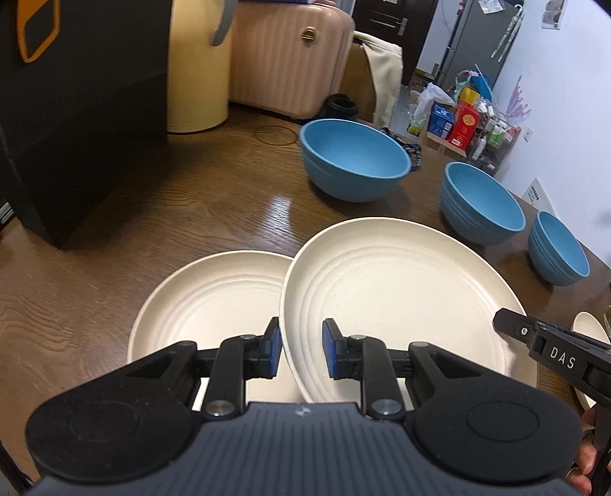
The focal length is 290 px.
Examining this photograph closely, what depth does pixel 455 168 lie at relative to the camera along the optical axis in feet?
1.285

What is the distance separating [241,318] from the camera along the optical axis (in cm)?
24.4

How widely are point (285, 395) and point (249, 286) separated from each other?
106mm

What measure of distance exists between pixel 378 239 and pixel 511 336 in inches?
5.22

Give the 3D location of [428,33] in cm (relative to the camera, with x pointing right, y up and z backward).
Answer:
(189.8, 342.0, -310.7)

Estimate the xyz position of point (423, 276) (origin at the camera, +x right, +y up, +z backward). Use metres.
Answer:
(0.093, -0.017, -0.212)

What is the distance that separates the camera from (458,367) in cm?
7.9

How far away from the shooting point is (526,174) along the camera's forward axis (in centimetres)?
129.0

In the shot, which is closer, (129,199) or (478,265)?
(478,265)

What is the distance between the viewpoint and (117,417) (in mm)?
47

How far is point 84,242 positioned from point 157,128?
0.205m

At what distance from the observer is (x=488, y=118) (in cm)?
149.3

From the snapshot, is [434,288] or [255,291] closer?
[434,288]

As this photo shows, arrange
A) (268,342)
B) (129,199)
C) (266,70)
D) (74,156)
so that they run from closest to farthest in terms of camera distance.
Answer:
(268,342), (74,156), (129,199), (266,70)

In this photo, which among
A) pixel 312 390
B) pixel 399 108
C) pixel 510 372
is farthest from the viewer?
pixel 399 108

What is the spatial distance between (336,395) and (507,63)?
3159 mm

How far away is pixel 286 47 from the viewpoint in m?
0.401

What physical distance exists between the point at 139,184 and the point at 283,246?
0.226m

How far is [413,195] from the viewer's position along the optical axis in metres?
0.431

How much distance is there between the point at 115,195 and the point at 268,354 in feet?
1.137

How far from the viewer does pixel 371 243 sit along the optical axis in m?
0.219

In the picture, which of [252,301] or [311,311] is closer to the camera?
[311,311]

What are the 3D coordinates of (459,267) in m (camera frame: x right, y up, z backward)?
(0.131, -0.011, -0.219)
